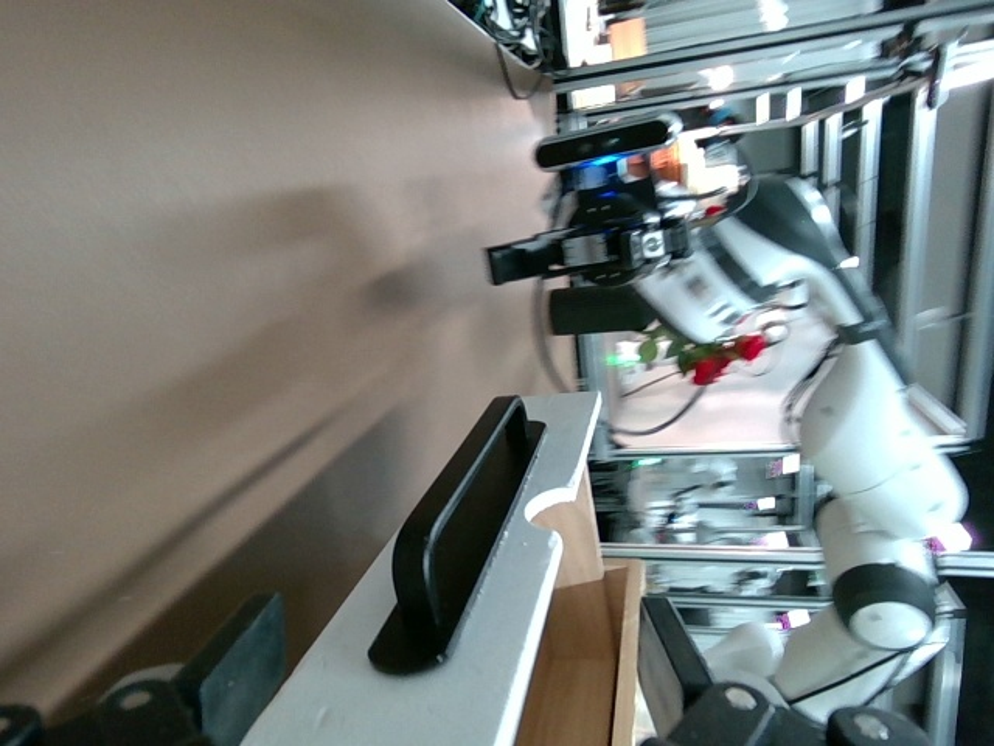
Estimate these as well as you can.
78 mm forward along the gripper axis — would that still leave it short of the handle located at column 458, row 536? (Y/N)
N
